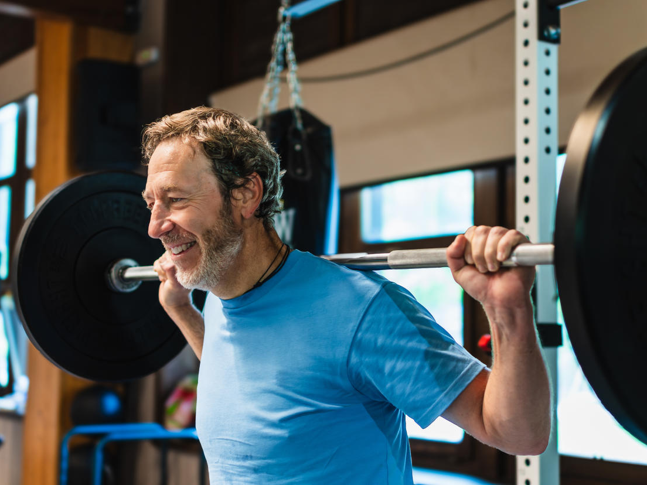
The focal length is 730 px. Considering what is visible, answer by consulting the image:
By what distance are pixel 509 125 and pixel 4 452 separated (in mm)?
4784

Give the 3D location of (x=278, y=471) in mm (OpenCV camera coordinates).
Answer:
(-76, 388, 1241)

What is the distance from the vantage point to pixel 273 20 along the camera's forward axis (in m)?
4.19

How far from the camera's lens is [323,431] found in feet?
4.00

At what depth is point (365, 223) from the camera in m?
3.61

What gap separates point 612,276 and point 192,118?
854 millimetres

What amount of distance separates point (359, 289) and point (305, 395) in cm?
20

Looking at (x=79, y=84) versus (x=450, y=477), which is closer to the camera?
(x=450, y=477)

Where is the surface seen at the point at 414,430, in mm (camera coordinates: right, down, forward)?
(422, 872, 3396)

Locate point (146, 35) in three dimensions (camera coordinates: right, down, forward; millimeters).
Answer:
(-1157, -1357, 4775)

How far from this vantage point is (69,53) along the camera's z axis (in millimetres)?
4573

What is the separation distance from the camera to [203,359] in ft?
4.95

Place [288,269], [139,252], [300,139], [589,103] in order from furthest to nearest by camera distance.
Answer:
1. [300,139]
2. [139,252]
3. [288,269]
4. [589,103]

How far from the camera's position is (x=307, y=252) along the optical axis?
1.41m

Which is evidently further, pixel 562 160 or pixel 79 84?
pixel 79 84

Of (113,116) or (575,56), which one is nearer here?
(575,56)

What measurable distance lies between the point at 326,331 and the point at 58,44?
404 cm

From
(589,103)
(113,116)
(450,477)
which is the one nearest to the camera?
(589,103)

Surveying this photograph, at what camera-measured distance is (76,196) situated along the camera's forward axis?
1795 millimetres

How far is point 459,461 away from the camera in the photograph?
3.12 metres

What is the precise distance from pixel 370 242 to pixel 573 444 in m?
1.32

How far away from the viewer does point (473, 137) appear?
3.05 meters

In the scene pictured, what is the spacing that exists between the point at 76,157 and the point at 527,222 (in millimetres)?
3497
